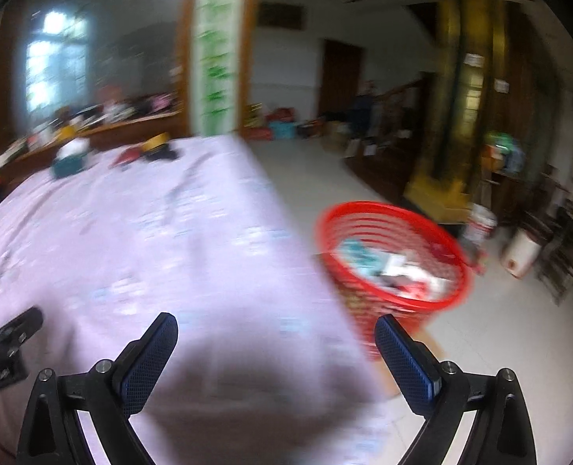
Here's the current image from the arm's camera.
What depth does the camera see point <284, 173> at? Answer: 262.7 cm.
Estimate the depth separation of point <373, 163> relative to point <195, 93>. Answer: 182.3 cm.
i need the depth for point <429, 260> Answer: 32.2 cm.
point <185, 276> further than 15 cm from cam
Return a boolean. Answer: True
